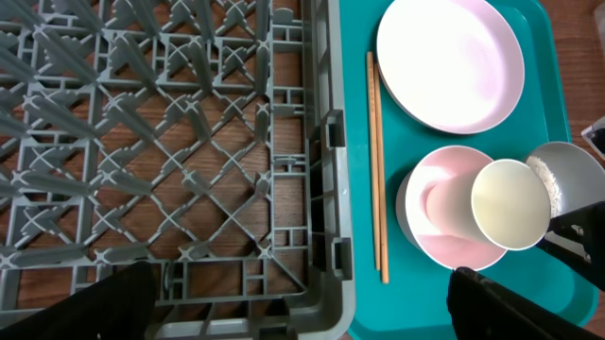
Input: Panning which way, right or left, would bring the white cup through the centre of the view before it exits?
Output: right
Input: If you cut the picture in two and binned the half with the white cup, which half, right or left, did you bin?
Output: right
